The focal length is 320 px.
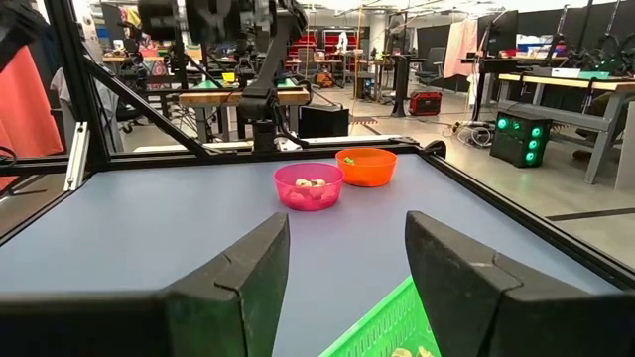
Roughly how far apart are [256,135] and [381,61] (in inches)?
168.56

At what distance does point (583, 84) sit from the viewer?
2.596 metres

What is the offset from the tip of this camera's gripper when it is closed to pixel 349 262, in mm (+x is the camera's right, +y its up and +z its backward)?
(29, -79, -267)

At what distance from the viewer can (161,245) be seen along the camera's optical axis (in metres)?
0.408

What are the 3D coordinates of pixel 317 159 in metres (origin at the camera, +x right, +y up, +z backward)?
(0.004, 0.046, -0.783)

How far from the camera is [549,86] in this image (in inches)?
129.36

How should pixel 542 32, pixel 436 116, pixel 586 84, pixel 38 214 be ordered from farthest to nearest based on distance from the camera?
pixel 436 116 > pixel 542 32 > pixel 586 84 > pixel 38 214

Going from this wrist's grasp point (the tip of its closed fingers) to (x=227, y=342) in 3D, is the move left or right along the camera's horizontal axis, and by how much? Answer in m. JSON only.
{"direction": "left", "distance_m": 0.025}

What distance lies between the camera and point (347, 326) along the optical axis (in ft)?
0.944

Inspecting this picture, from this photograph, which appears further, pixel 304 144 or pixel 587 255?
pixel 304 144

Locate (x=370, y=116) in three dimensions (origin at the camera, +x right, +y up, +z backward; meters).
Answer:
(0.751, 0.843, -4.427)

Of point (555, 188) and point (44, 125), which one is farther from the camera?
point (44, 125)

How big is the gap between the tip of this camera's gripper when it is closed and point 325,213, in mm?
384

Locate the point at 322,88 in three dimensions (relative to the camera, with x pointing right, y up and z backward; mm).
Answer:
(116, 1384, -5016)

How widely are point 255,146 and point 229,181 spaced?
6.67 inches

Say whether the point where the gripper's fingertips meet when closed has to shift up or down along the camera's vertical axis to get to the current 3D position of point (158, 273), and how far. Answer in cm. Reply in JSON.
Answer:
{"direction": "down", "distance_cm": 8.6}

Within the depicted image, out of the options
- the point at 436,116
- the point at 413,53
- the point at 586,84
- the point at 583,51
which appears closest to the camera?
the point at 586,84

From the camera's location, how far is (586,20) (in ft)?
9.797

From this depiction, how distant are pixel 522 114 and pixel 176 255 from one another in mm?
3569

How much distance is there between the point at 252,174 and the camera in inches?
25.96

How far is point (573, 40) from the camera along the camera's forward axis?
3.123 meters

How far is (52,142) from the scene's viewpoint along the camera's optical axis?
3074 mm

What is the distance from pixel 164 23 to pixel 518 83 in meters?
3.807

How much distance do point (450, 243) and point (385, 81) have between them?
515.7cm

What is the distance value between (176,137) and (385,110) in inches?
173.34

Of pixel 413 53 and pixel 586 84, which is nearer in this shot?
pixel 586 84

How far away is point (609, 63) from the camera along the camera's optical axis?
8.933ft
